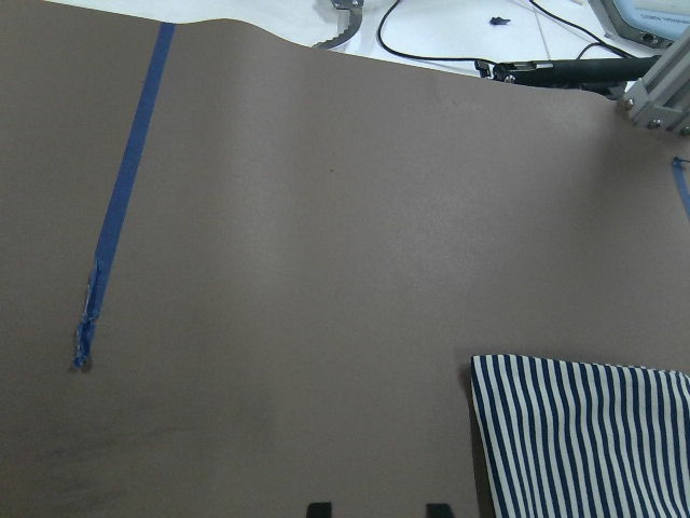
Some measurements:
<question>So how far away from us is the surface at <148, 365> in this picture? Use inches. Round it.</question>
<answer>10</answer>
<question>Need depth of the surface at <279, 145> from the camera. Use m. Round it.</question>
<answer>0.33</answer>
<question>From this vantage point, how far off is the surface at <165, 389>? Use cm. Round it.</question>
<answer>24</answer>
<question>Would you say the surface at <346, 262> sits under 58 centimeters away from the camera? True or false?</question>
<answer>True.</answer>
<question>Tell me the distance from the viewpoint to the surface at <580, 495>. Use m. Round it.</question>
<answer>0.26</answer>
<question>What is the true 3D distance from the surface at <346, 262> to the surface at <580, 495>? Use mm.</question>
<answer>174</answer>
